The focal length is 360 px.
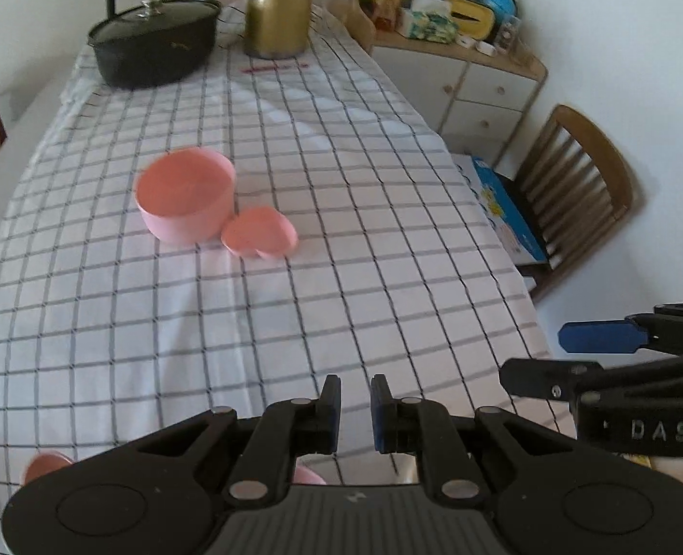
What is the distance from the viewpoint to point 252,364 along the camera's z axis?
0.311m

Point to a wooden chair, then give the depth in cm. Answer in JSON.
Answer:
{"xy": [581, 192], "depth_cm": 84.0}

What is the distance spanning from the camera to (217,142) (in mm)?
471

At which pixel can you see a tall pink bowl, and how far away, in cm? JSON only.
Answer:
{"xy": [184, 202], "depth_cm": 39.2}

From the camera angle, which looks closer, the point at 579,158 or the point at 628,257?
the point at 628,257

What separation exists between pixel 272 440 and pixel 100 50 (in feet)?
2.323

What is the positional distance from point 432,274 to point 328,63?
0.535m

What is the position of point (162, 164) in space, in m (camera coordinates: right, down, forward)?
(-0.203, -0.129, 0.360)

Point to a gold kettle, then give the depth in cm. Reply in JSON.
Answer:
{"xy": [276, 13], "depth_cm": 57.2}

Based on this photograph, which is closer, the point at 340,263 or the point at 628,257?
the point at 340,263

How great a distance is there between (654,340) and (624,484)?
155mm

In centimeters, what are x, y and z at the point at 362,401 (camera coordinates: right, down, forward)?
(1.9, 11.0, 30.9)

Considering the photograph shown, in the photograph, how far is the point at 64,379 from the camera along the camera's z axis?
262mm

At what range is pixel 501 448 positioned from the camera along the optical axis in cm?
6.8

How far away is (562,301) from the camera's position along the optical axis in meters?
1.020

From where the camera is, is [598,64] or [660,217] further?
[598,64]

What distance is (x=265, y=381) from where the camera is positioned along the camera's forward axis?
0.998 ft

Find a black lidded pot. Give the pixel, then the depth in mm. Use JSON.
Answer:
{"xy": [153, 38], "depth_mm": 448}

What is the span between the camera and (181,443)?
7.5 centimetres

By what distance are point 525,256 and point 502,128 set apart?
1.631ft

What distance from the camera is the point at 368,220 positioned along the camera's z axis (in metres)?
0.430

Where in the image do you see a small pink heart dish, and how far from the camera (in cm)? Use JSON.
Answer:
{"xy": [259, 238], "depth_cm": 36.8}
